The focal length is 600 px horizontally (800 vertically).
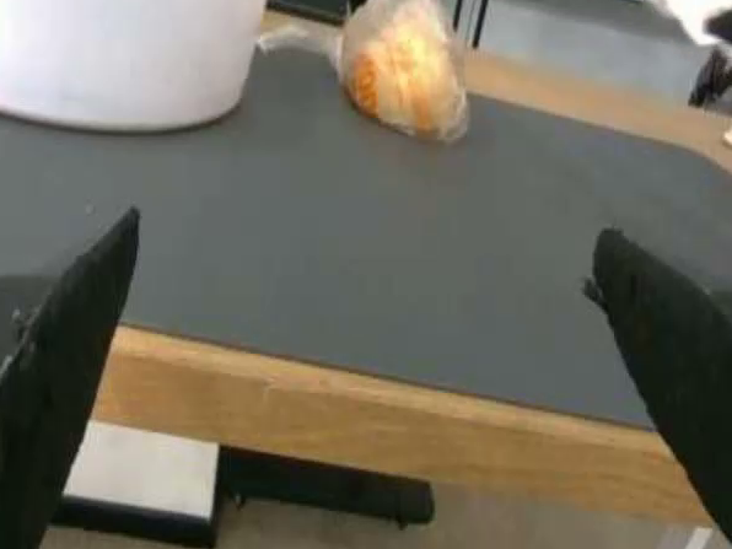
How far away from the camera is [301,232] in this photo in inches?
9.51

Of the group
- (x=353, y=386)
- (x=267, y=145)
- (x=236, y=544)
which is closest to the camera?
(x=353, y=386)

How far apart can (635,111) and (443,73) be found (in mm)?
423

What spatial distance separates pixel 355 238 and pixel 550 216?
137mm

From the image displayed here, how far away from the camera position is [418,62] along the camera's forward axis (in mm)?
375

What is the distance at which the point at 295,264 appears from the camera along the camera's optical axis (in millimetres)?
221

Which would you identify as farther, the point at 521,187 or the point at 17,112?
the point at 521,187

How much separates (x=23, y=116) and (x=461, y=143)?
10.31 inches

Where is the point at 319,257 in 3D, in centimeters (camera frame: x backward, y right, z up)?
(-23.1, -1.8, 0.5)

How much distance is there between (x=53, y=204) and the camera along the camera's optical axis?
20.5 cm

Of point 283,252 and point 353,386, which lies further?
point 283,252

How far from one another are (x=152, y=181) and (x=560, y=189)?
0.253 metres

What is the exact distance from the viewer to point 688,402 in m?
0.104

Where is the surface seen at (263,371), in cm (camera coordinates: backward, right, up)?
(-17.1, -3.0, -2.1)

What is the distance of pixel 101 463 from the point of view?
107.2 centimetres

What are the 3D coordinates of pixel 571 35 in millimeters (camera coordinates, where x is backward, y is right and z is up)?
(-3062, 1032, 910)

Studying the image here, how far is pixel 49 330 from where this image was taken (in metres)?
0.086

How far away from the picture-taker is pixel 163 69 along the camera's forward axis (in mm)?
257

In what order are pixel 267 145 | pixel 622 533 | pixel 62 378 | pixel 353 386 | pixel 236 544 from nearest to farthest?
pixel 62 378
pixel 353 386
pixel 267 145
pixel 236 544
pixel 622 533

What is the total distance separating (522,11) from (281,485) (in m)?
2.374

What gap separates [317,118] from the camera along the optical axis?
0.367 m

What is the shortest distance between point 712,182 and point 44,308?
55.2cm

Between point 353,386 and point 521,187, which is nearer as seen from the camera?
point 353,386
